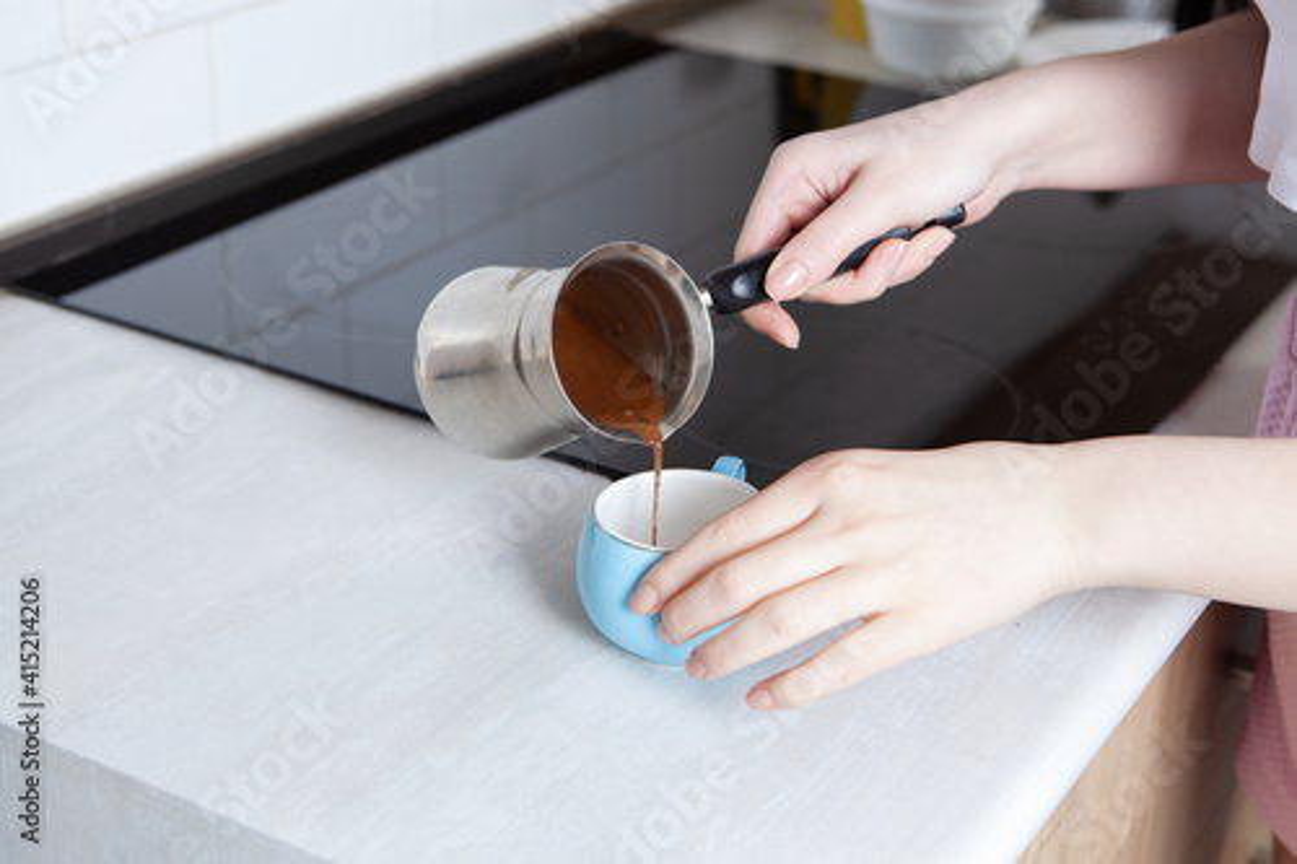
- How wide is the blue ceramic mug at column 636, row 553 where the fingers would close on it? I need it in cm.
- Just about 8 cm.
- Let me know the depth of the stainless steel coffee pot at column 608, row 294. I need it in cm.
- I'd say 98 cm.
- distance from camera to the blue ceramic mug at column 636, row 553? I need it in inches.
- Depth: 37 in.
